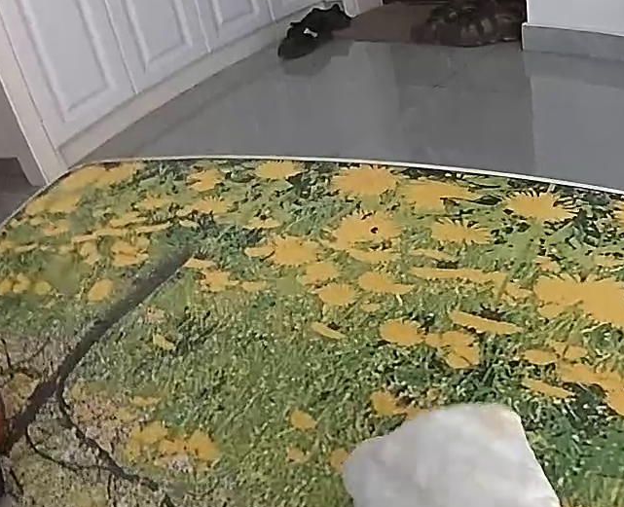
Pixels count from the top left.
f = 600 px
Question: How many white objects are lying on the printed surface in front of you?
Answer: There is one white object on it.

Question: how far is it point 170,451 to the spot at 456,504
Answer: 96 mm.

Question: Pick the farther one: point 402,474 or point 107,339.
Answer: Point 107,339.

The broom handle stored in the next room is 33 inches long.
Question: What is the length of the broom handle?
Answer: 33 inches

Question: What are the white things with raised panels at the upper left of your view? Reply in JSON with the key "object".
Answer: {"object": "cabinet doors"}

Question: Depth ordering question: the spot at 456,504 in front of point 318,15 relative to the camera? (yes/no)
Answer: Yes.

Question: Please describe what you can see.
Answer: A table with a picture of yellow flowers and grass on it has a white item lying at its near edge, with a shiny grey floor, white panelled cabinets and some dark shoes beyond.

